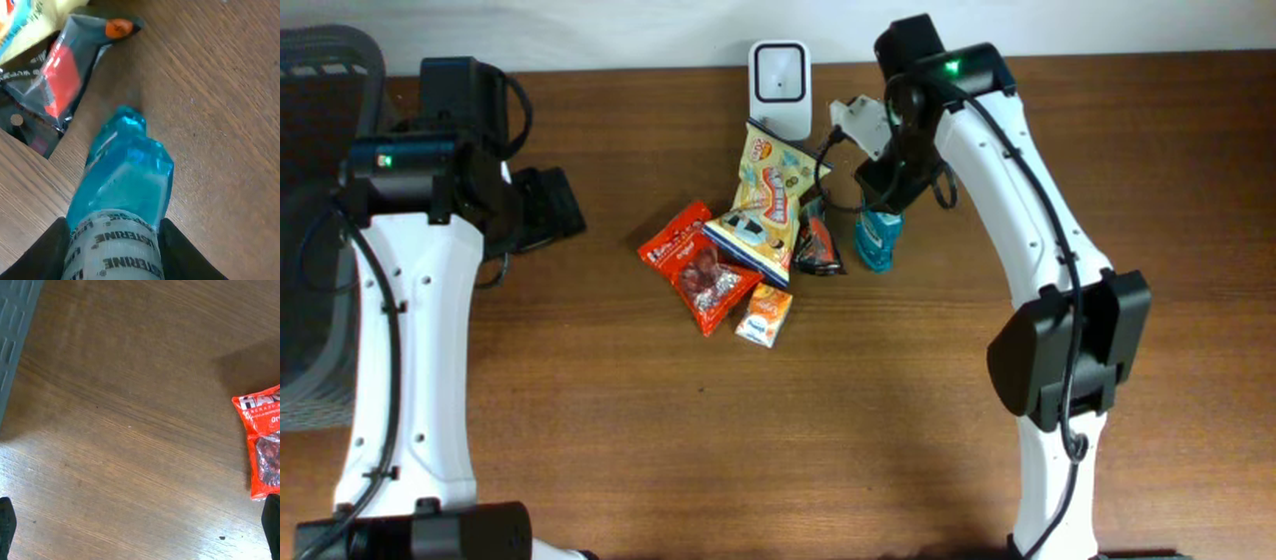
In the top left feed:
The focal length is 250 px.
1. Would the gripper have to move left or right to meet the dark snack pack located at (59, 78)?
Left
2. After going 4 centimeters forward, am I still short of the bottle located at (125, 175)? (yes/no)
No
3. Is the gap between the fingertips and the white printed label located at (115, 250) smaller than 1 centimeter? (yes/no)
No
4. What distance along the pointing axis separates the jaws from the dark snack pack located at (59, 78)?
Approx. 12 centimeters
